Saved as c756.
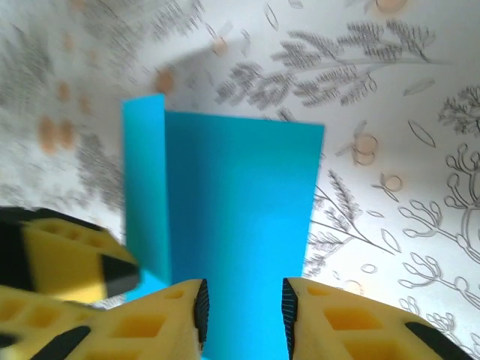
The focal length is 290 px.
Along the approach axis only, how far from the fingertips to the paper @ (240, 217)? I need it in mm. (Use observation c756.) 78
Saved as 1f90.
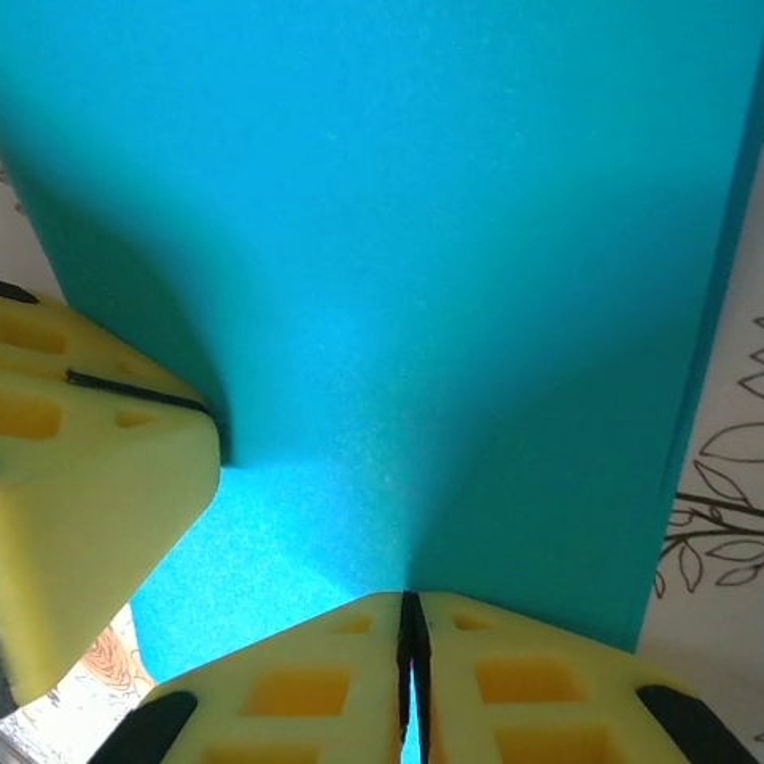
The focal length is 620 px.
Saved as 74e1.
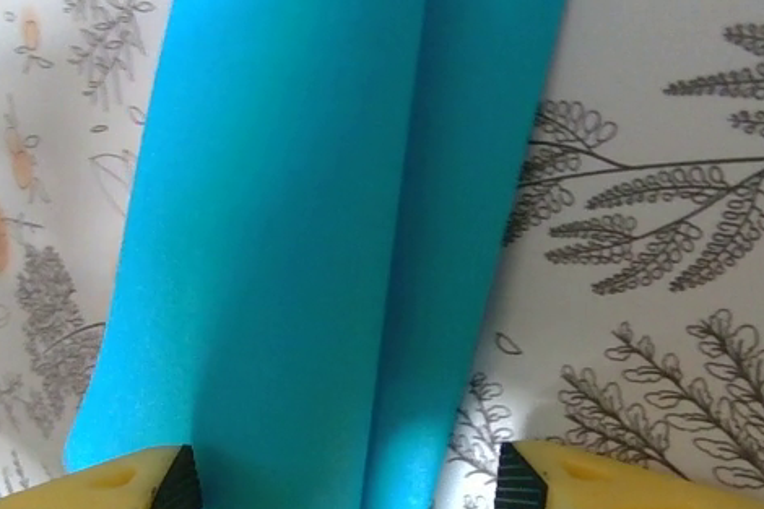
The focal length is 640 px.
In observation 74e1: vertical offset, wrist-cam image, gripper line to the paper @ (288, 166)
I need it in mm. up 44
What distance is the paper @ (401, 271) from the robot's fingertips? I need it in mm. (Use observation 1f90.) 53
